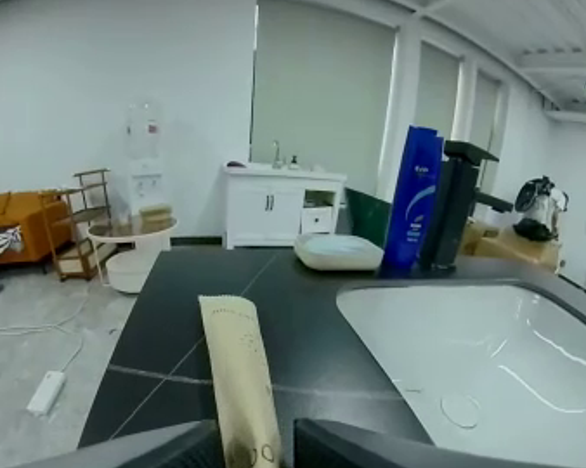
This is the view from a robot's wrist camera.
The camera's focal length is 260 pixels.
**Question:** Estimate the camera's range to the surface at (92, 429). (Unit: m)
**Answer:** Roughly 0.09 metres from the viewpoint.

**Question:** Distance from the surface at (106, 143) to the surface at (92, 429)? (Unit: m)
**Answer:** Straight line: 2.85 metres.

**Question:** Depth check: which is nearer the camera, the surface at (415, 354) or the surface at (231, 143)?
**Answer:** the surface at (415, 354)

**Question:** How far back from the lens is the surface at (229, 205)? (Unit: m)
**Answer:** Approximately 2.20 metres.

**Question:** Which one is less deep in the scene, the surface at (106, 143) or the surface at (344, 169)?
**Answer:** The surface at (106, 143) is in front.

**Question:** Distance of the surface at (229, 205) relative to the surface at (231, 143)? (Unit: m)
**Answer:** ~0.76 metres

